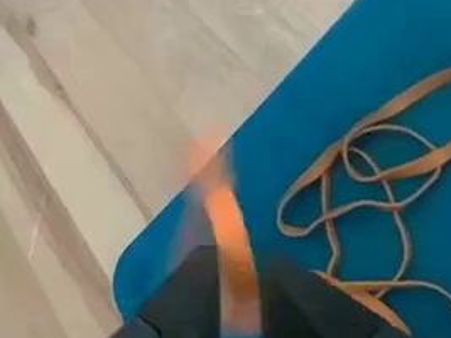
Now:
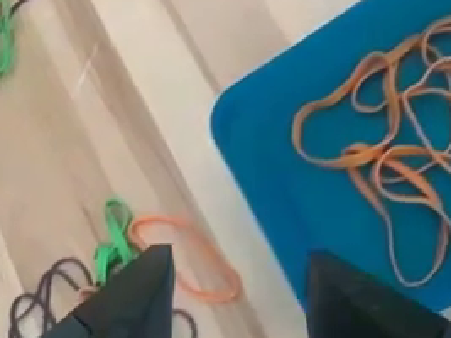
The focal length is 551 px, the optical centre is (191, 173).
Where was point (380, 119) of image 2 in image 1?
[318, 239]
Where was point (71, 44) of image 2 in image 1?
[21, 200]
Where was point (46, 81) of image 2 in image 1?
[4, 242]
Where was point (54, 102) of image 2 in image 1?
[13, 262]
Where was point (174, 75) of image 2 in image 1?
[114, 218]
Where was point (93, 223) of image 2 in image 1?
out of view
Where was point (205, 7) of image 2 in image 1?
[132, 142]
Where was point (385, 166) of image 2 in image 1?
hidden
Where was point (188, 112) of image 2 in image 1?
hidden
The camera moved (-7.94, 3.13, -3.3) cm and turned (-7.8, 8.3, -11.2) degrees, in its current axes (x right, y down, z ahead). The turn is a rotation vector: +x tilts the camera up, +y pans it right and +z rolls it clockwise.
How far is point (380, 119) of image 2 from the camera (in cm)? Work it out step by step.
Match in image 1: (318, 239)
Lens distortion: small
Corrected for the turn = (318, 239) rotated by (7.8, -8.3, 11.2) degrees = (228, 178)
Parallax in x = 228 - 380 = -152 px
Pixels from centre = 228 - 191 = 37 px
Depth = (focal length * move right - pixels from centre * move ahead) / parallax = (551 * (-7.94) - 37 * (-3.3)) / (-152) = (-4374.94 - (-122.1)) / (-152) = -4252.84 / (-152) = 28.0 cm
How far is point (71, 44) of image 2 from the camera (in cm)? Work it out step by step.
Match in image 1: (21, 200)
Lens distortion: small
Corrected for the turn = (21, 200) rotated by (7.8, -8.3, 11.2) degrees = (-67, 81)
Parallax in x = -67 - 71 = -138 px
Pixels from centre = -67 - 191 = -258 px
Depth = (focal length * move right - pixels from centre * move ahead) / parallax = (551 * (-7.94) - (-258) * (-3.3)) / (-138) = (-4374.94 - 851.4) / (-138) = -5226.34 / (-138) = 37.9 cm
